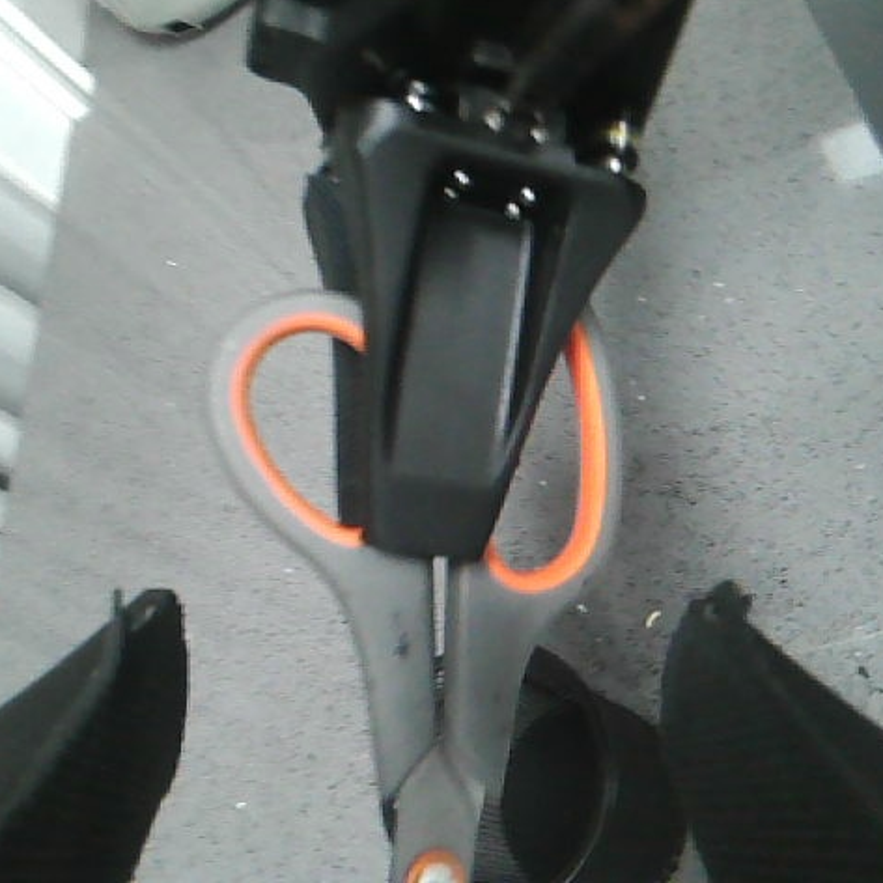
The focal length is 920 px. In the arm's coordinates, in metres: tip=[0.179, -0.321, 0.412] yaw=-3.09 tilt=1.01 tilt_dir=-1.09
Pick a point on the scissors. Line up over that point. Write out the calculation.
Scissors: at (439, 734)
Spot straight below the gripper: (853, 844)
Gap right in the picture ≈ -0.029 m
Gap up in the picture ≈ 0.001 m
Picture right, in the arm's axes = (cos(yaw), sin(yaw)) = (cos(-3.09), sin(-3.09)) = (-0.999, -0.052)
Picture up, in the arm's axes = (-sin(yaw), cos(yaw)) = (0.052, -0.999)
Move = gap right * picture right + gap up * picture up = -0.029 * (-0.999, -0.052) + 0.001 * (0.052, -0.999) = (0.029, 0.001) m
Goal = tip + move = (0.179, -0.321) + (0.029, 0.001) = (0.208, -0.320) m
Distance to move = sqrt(0.029^2 + 0.001^2) = 0.029 m
Lined up already (within 0.02 m)? 0.029 >= 0.02, so no
